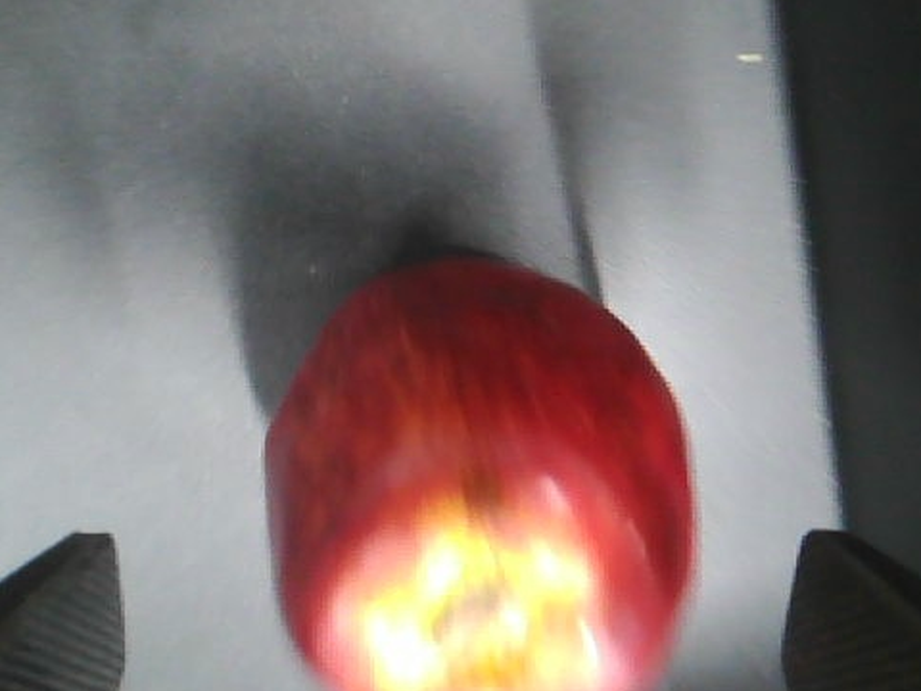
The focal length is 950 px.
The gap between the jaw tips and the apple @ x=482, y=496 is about 1.6 cm.
